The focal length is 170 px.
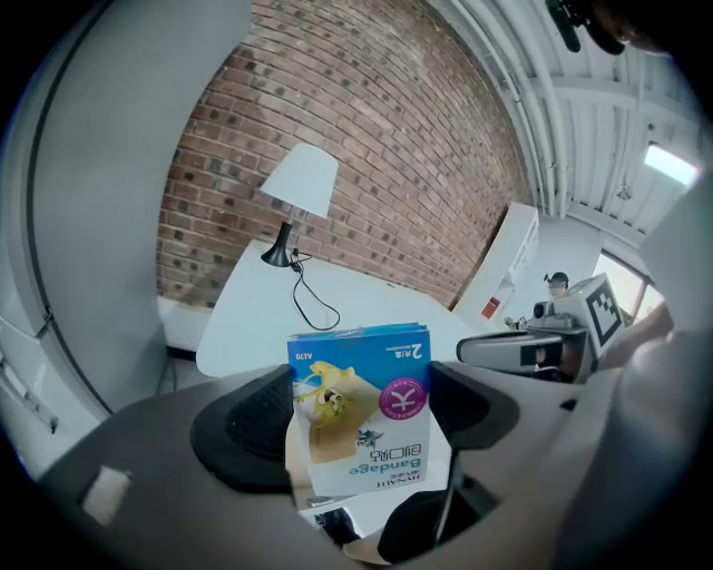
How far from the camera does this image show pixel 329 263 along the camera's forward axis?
0.81 m

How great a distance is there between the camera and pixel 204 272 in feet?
1.89

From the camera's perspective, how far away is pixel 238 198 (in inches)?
20.67

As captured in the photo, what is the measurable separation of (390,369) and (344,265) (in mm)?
810

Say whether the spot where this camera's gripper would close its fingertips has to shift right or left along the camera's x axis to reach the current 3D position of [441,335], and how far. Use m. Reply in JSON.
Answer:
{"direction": "right", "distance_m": 0.329}

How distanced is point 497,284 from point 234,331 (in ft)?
5.84

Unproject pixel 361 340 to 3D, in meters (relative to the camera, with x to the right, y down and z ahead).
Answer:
(0.001, 0.029, 0.084)

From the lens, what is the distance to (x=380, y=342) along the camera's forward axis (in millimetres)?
86

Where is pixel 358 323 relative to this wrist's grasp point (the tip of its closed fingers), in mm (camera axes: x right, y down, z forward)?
(-13, 53, 330)

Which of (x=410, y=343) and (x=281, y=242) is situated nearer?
(x=410, y=343)

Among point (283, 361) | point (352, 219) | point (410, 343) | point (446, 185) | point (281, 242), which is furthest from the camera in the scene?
point (446, 185)

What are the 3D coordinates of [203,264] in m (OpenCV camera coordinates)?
(-0.666, -0.082, 0.562)

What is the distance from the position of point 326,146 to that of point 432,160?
23.57 inches

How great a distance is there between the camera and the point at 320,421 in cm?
7.6

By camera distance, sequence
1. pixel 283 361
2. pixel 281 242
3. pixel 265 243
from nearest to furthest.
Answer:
pixel 283 361, pixel 281 242, pixel 265 243

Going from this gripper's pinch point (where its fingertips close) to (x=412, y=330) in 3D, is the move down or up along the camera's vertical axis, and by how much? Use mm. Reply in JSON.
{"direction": "up", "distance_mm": 27}

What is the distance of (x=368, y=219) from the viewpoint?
2.646 feet

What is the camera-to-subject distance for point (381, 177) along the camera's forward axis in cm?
72.5

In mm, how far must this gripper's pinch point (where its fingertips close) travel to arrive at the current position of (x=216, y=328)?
253

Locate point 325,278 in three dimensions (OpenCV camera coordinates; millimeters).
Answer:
(-126, -17, 612)

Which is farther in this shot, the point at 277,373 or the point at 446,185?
the point at 446,185

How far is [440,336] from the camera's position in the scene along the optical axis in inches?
24.79

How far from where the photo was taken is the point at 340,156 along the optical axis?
0.61 meters

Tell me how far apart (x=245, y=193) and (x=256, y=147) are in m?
0.18

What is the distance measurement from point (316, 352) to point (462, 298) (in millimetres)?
1783

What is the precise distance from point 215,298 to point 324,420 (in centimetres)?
87.6

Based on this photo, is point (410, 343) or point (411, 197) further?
point (411, 197)
